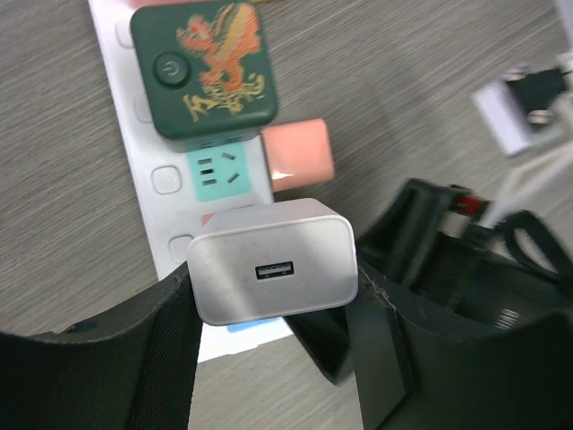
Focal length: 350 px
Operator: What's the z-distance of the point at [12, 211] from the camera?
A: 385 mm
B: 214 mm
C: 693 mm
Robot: B: 214 mm
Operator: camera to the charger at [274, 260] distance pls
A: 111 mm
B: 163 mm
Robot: A: 111 mm
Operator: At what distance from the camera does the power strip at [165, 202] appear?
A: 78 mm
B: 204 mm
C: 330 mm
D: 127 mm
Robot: B: 204 mm
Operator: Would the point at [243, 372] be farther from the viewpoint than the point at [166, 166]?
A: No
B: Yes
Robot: B: Yes
